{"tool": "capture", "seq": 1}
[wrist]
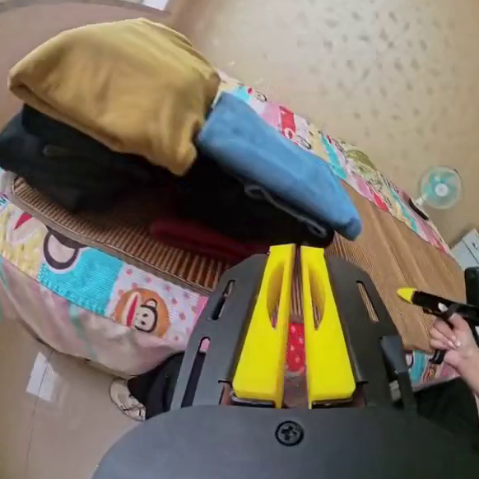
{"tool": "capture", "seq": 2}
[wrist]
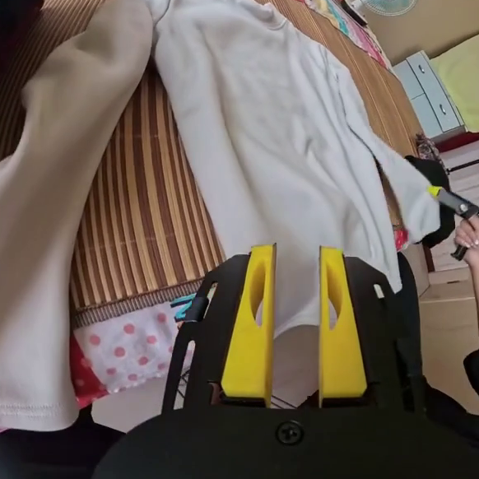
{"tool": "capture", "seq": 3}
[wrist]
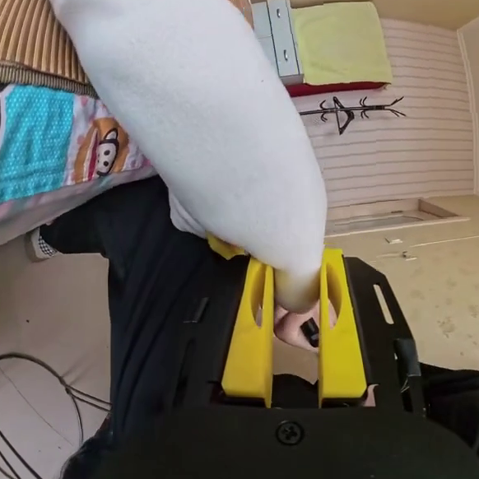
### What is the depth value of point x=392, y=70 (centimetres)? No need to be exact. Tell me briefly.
About 214 cm.

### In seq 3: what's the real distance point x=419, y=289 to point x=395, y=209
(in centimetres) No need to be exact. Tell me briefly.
Close to 249 cm.

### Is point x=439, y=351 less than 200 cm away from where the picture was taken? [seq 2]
Yes.

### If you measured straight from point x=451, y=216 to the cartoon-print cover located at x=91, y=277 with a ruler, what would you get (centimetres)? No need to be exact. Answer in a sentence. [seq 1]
It's about 338 cm.

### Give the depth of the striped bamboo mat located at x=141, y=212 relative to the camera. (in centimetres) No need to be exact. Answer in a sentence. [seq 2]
It's roughly 23 cm from the lens.

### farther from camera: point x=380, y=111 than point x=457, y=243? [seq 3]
Yes.

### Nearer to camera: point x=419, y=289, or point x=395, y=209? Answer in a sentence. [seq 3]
Pretty sure it's point x=419, y=289.

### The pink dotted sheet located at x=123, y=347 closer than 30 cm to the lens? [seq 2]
Yes.

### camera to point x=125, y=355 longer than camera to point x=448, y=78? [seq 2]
No.

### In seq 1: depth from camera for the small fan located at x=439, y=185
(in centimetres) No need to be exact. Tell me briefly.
163 cm from the camera.

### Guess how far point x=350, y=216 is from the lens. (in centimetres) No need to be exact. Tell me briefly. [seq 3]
Approximately 305 cm.

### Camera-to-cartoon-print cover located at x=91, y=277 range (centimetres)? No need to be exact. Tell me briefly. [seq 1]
35 cm, roughly.

